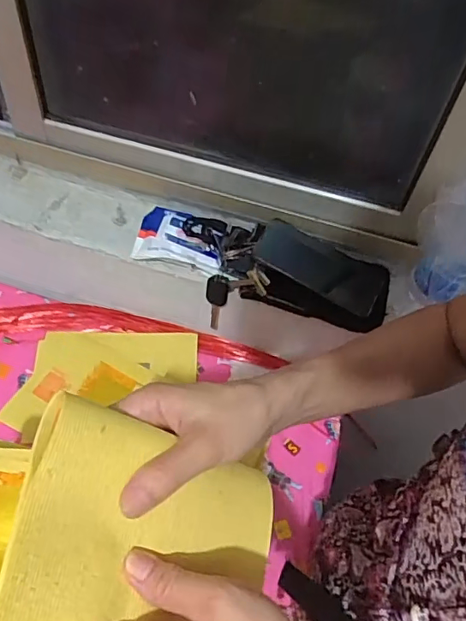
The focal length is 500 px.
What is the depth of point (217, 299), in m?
0.687
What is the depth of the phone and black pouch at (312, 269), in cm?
67.0
